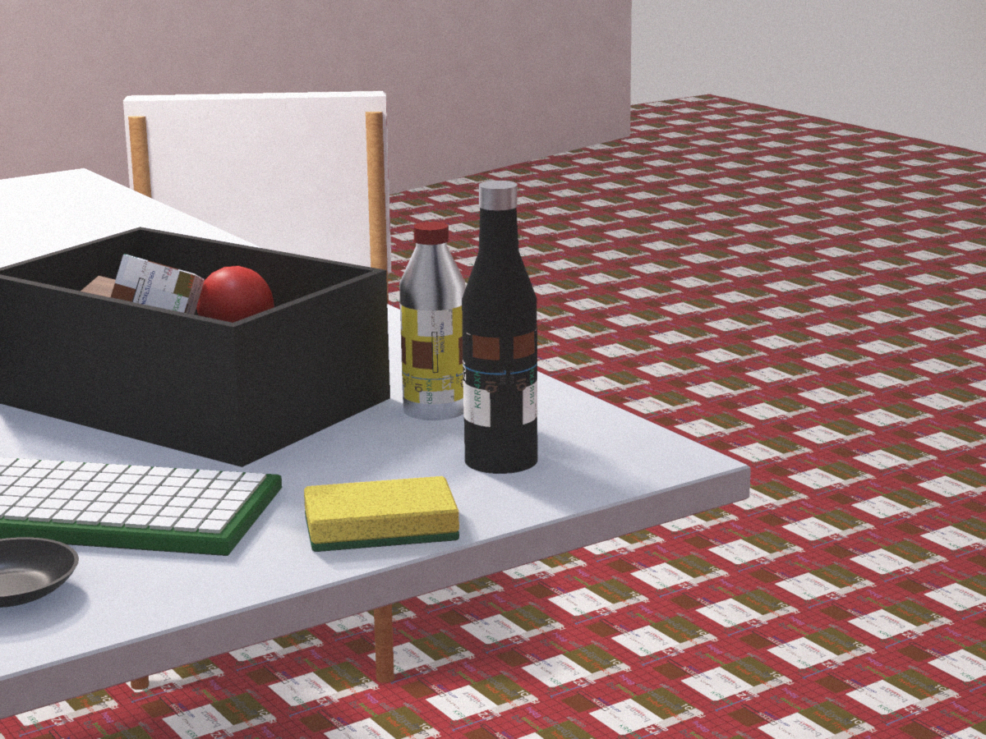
The width of the bottle at column 499, row 343 is 0.06 m.
The width of the box at column 157, row 285 is 0.04 m.
The object referred to as the box at column 157, row 285 is roughly 0.07 m long.
As the crow flies, the box at column 157, row 285 to the sponge at column 380, row 513 is 0.36 m.
Lengthwise, the sponge at column 380, row 513 comes in at around 0.11 m.
